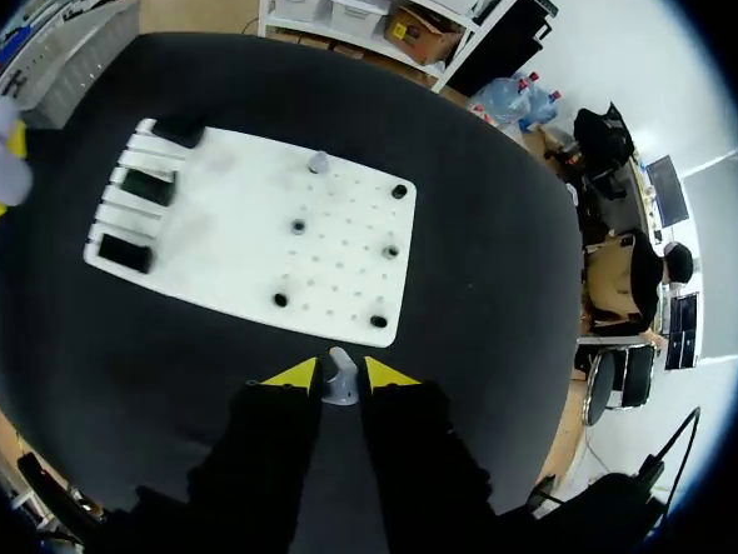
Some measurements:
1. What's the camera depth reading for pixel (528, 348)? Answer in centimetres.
29.0 cm
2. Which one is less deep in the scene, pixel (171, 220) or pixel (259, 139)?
pixel (171, 220)
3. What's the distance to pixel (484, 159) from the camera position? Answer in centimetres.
30.2 cm
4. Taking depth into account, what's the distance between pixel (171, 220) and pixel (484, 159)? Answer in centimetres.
35.9 cm
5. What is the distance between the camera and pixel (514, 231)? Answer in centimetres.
30.2 cm
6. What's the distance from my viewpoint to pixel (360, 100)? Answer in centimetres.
25.2 cm
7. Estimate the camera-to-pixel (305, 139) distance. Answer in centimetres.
22.5 cm
